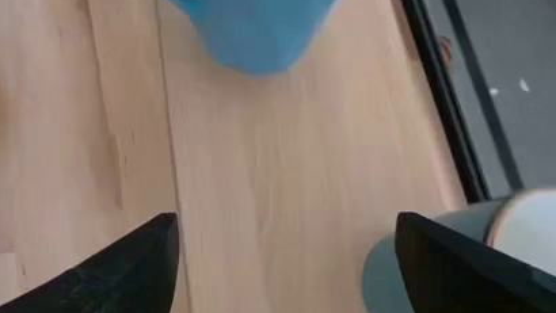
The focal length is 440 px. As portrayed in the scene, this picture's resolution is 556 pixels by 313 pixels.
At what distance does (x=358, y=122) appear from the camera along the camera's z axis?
1.094 feet

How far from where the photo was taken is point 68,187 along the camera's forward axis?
1.259ft

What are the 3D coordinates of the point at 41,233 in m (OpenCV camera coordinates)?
(-0.204, 0.067, 0.366)

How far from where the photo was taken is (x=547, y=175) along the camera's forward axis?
1744 millimetres

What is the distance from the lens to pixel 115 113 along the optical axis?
41.6 cm

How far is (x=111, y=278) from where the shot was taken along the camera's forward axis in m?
0.07

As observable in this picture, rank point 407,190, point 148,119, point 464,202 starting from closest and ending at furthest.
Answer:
point 407,190 < point 148,119 < point 464,202

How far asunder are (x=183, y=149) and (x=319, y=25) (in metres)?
0.11

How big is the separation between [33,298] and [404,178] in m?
0.30

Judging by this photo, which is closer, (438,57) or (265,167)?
(265,167)

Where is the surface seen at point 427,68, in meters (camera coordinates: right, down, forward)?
(0.185, -0.109, 0.557)

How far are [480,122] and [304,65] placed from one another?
5.102 feet

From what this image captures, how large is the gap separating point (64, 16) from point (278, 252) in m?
0.32

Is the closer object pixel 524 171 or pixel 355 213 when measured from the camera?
pixel 355 213

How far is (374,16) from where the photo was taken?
1.198ft

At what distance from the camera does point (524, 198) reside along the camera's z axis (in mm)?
210

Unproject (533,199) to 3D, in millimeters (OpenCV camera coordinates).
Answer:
(119, 20, 212)

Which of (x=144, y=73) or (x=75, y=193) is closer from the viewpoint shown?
(x=75, y=193)

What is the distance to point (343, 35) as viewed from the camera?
35.0cm

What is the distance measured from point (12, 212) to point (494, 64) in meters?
1.85

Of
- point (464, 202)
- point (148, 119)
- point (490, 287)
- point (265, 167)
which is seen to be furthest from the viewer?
point (464, 202)

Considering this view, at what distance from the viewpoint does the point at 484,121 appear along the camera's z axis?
1.71 meters

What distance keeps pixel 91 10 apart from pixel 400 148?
33.1cm
